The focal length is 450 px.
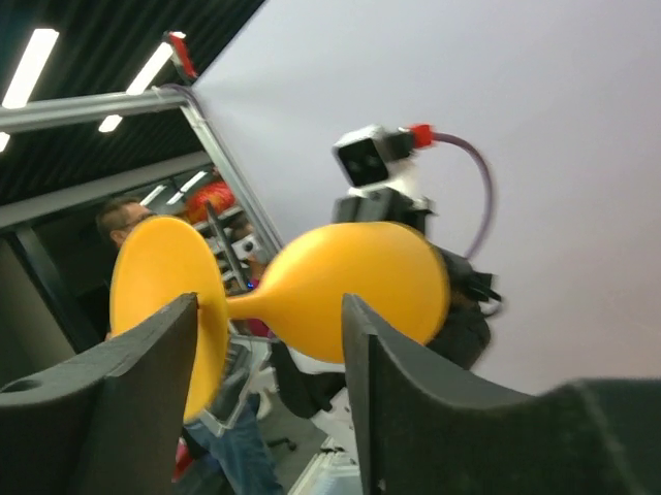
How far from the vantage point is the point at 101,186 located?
13.289 feet

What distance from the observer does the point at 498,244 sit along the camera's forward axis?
734 millimetres

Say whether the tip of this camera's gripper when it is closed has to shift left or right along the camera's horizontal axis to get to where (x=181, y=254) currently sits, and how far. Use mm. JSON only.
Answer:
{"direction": "left", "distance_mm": 32}

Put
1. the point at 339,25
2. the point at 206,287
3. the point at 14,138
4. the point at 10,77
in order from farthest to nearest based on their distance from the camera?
the point at 14,138 → the point at 10,77 → the point at 339,25 → the point at 206,287

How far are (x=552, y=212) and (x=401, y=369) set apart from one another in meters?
0.676

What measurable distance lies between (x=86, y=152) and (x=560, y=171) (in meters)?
3.771

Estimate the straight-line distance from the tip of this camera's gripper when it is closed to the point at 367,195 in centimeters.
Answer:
21.0

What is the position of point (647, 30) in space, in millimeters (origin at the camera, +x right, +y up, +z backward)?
(371, 257, -558)

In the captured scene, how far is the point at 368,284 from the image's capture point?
0.221 m

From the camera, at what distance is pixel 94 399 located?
6.7cm

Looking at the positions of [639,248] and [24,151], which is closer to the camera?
[639,248]

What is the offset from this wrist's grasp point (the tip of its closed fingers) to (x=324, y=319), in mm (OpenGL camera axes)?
(18, -14, -58)

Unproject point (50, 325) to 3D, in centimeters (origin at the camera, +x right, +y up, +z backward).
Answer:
(-240.0, -67.0, -356.9)

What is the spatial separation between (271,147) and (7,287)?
4.007 meters

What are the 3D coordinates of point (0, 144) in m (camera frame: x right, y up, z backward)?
(-2.209, 0.689, -2.745)

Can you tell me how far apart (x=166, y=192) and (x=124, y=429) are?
486.5cm

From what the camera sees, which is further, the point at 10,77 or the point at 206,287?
the point at 10,77

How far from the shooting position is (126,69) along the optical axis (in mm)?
2762

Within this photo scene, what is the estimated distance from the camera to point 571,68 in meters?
0.604

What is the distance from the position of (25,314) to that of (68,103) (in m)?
3.895

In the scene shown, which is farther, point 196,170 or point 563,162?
point 196,170

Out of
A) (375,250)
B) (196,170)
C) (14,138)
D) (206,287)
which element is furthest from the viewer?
(196,170)

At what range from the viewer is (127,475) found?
3.17 inches

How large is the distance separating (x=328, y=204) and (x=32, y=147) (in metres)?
3.098

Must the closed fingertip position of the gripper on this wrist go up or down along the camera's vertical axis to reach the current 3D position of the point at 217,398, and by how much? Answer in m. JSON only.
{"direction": "down", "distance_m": 0.268}

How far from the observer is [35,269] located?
11.356ft

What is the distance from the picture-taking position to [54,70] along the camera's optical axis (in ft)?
7.702
